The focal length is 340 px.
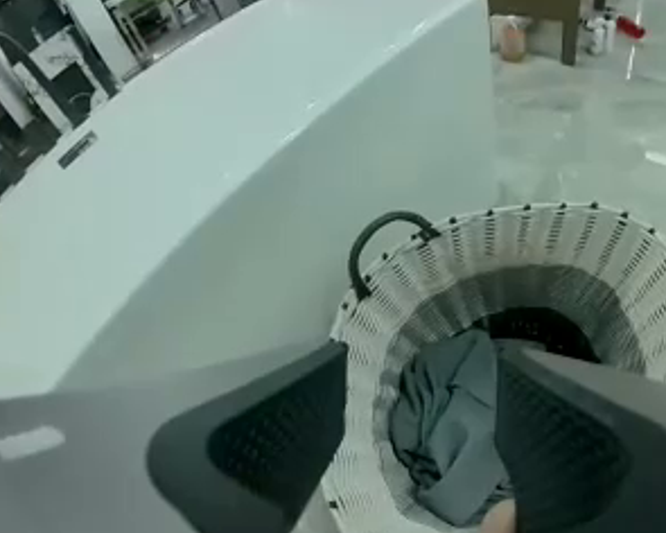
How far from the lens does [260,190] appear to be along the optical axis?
337 millimetres

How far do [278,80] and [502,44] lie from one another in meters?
1.00

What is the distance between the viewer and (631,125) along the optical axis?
0.78m

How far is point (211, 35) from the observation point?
0.78 meters

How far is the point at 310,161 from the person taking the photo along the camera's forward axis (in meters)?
0.36

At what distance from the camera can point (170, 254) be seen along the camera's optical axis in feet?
1.00

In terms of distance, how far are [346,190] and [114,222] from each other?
27.99 inches

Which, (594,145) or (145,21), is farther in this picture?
(145,21)

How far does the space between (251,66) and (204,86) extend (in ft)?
0.48

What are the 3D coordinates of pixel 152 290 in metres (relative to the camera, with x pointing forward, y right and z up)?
(0.305, -0.159, -0.025)

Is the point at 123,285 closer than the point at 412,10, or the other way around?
the point at 123,285

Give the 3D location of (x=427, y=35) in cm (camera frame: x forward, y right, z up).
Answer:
(38.7, 11.9, 31.8)

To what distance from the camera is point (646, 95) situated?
2.638 feet

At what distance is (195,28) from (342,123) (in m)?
3.02

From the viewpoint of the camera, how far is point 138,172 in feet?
2.71

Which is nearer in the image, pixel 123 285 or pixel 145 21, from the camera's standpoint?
pixel 123 285

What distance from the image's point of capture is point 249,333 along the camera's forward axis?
0.40 m
